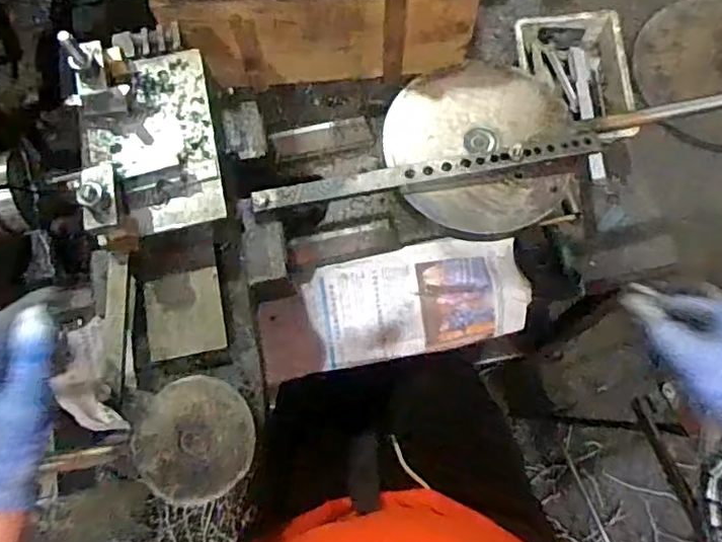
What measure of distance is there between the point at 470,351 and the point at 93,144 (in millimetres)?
460

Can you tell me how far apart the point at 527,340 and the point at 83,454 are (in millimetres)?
1051

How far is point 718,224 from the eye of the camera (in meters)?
1.500

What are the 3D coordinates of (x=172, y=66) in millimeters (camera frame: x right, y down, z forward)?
(-178, -193, 566)

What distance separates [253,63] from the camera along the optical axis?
2.421ft

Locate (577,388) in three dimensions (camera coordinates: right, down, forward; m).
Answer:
(0.491, 0.266, 1.356)

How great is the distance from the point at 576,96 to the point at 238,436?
56.0 centimetres

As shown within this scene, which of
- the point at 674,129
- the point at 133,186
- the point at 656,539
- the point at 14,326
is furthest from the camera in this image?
the point at 674,129

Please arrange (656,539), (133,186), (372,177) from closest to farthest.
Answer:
(133,186) → (372,177) → (656,539)

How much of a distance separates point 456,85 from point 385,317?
0.848 feet

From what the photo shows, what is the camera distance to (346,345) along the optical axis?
0.674m

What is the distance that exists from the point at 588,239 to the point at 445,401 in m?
0.258

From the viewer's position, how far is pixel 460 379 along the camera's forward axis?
0.707 m

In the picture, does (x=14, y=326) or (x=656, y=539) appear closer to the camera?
(x=14, y=326)

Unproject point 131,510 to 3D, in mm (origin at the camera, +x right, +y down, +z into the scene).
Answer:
(-498, 517, 1296)

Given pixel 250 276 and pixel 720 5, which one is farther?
pixel 720 5

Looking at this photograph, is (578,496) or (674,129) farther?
(674,129)

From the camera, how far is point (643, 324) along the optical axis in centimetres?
45.0

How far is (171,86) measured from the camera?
561mm

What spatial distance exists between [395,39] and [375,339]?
0.353 metres

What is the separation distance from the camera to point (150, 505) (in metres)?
1.304

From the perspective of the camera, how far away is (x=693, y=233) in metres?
1.533

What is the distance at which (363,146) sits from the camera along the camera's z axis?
2.099 feet
